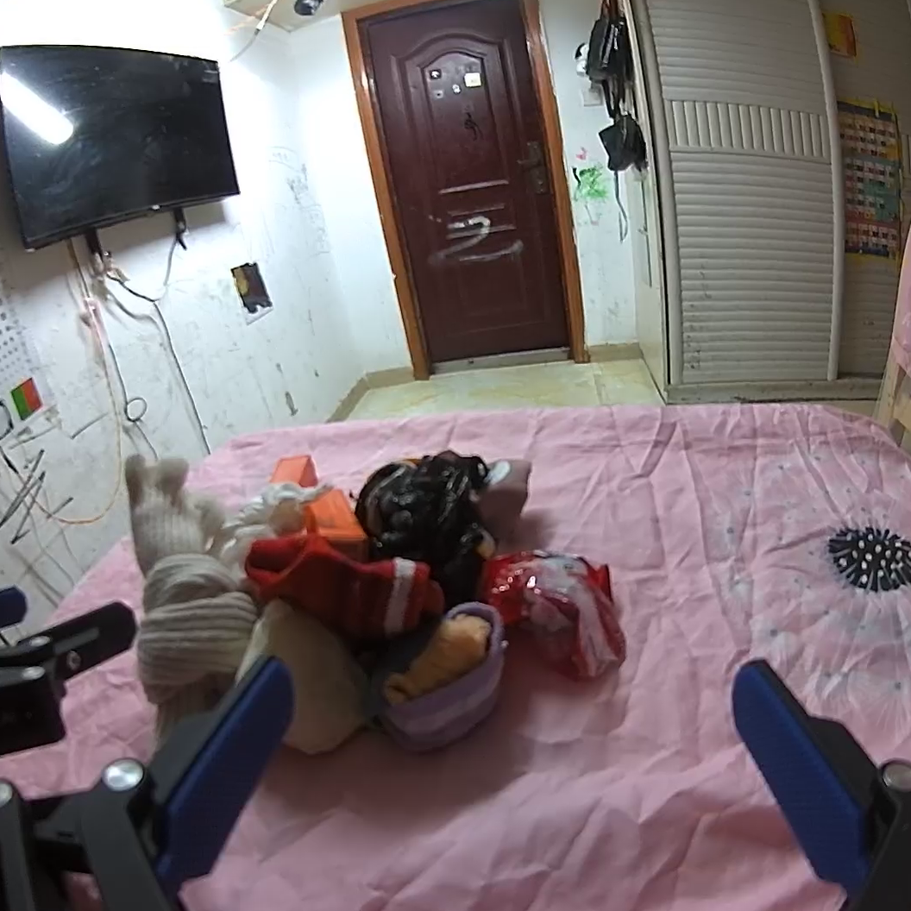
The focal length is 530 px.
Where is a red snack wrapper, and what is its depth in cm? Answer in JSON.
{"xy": [556, 597], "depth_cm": 20.0}
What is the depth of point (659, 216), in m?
1.640
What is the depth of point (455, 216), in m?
2.284
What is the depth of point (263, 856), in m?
0.148
